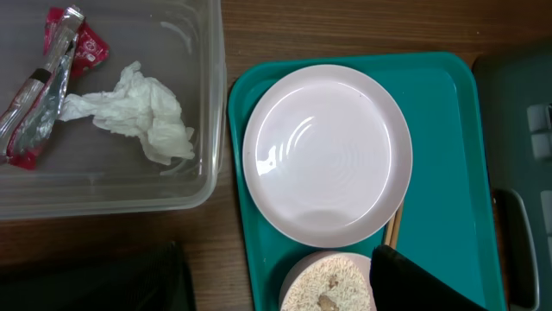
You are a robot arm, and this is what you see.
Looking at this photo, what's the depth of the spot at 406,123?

In camera coordinates, the spot at 406,123 has a depth of 11.9 in.

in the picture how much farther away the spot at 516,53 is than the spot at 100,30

Relative to the spot at 100,30, the spot at 516,53 is further back by 2.4 in.

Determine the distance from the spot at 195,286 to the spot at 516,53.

Measured in 3D, the distance from the spot at 195,286 to the spot at 516,53 is 17.1 in.

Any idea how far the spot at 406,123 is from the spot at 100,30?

The vector from the spot at 406,123 to the spot at 100,30 has a length of 12.6 in.

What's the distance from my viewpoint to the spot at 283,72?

The spot at 283,72 lies at roughly 11.4 in from the camera.

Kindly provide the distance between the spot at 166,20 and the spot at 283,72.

The real-world distance between the spot at 166,20 and the spot at 283,72 is approximately 4.9 in.

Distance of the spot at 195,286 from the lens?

As far as I can tell, the spot at 195,286 is 10.8 in from the camera.

